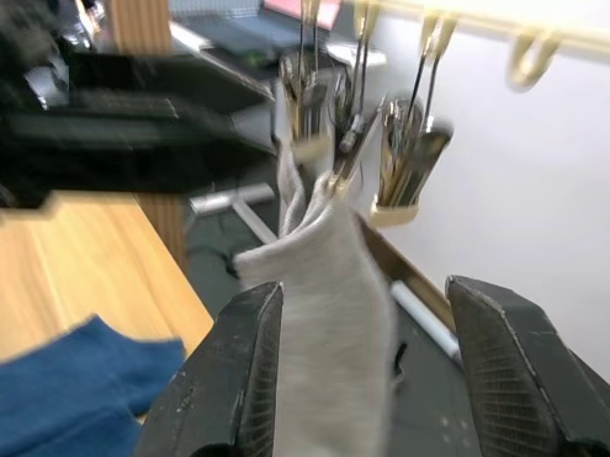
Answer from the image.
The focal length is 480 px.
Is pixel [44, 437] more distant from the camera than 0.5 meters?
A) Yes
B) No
B)
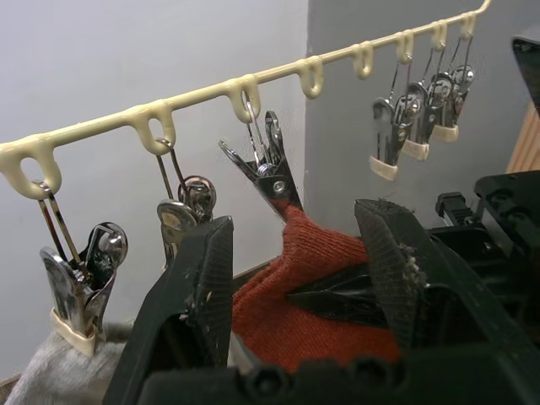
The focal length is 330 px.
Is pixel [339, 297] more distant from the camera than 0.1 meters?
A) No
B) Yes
B)
